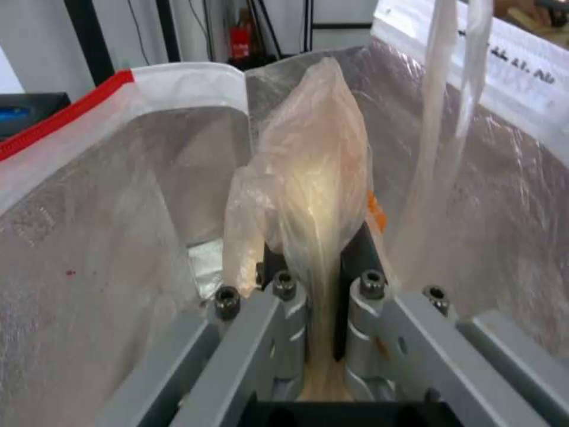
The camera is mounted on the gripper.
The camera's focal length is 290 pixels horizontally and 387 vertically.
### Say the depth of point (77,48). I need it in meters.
about 0.757 m

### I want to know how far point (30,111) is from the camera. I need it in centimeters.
about 58.0 cm

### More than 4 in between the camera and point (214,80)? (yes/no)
yes

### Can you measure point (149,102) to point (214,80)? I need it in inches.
about 2.2 in

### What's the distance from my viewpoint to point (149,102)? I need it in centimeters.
about 23.7 cm

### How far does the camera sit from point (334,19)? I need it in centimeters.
about 261.2 cm

